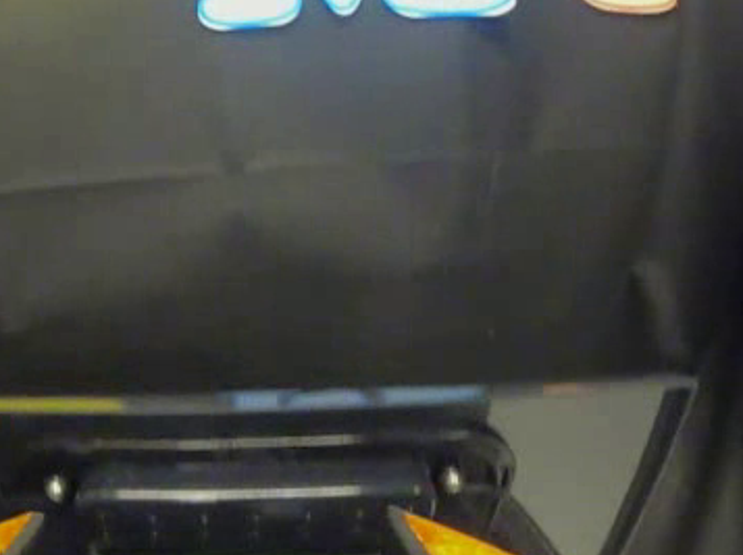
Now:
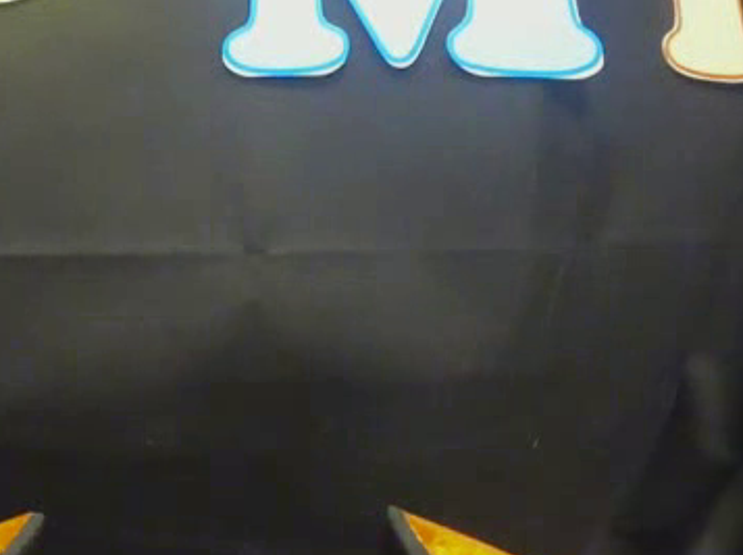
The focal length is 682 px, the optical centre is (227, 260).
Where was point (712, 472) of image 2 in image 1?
[671, 364]
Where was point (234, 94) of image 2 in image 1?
[209, 45]
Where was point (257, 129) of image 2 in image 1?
[230, 73]
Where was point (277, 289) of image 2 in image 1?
[258, 203]
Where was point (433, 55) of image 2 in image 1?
[372, 3]
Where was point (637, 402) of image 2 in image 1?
[586, 295]
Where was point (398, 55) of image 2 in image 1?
[342, 4]
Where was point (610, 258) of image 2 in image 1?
[543, 166]
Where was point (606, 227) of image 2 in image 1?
[536, 140]
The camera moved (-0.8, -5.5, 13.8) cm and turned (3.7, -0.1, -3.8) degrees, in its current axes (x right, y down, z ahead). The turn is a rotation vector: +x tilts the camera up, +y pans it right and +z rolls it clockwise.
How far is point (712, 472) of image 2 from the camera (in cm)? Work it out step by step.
In image 1: (671, 364)
Lens distortion: too large to triangulate
Depth ≈ 74.4 cm
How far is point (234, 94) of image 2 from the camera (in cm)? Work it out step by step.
In image 1: (209, 45)
Lens distortion: too large to triangulate
Depth ≈ 62.8 cm
